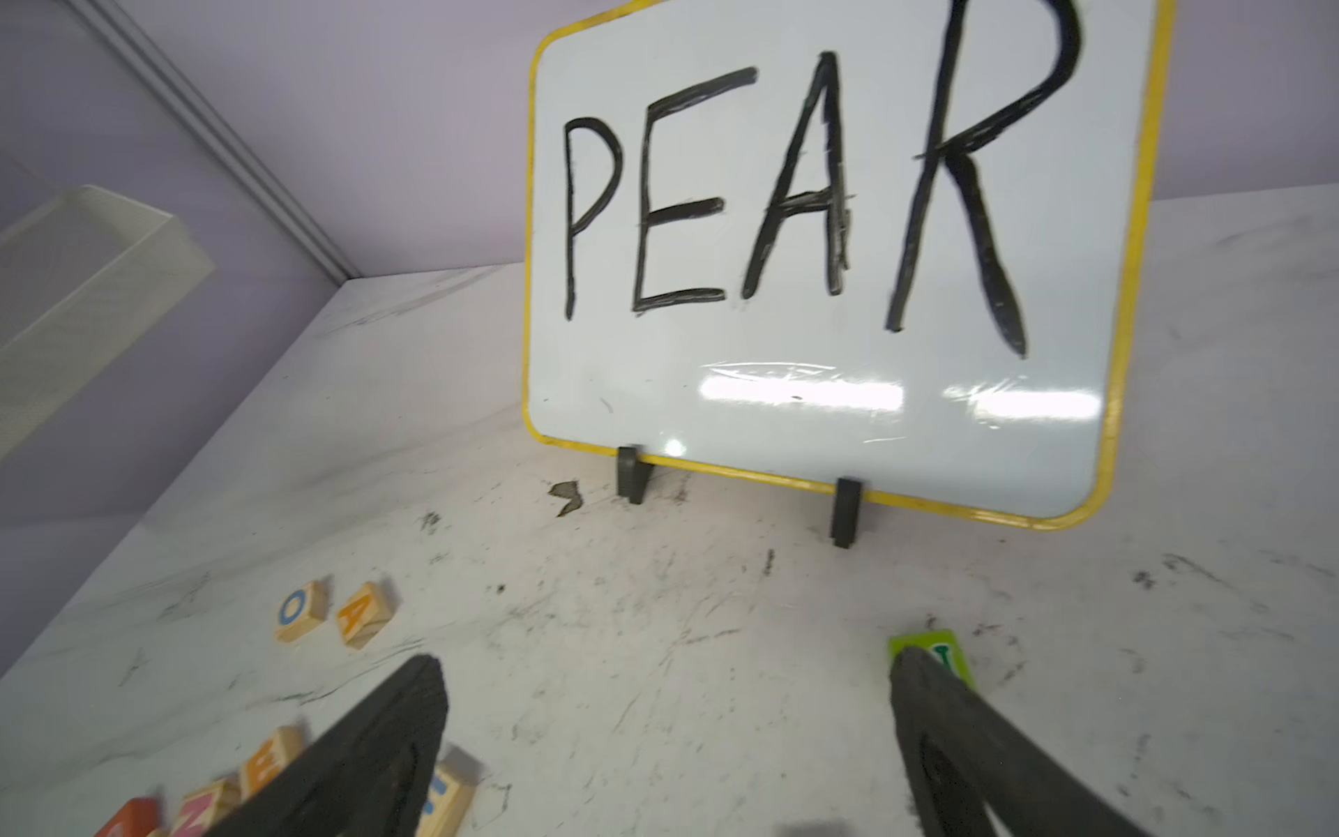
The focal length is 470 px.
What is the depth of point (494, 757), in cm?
26.5
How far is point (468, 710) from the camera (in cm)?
28.5
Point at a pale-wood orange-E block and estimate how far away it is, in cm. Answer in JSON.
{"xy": [211, 803], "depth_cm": 28.6}
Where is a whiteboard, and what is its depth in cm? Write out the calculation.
Position in the image: (732, 341)
Edge pixels: (527, 248), (1138, 265)
Apparent span = √((1138 − 527)² + (265 − 248)²) = 611 px
Actual span ≈ 34.8 cm
Distance from the camera = focal length × actual span ÷ apparent span = 470 × 34.8 ÷ 611 = 26.8 cm
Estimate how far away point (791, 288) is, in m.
0.27
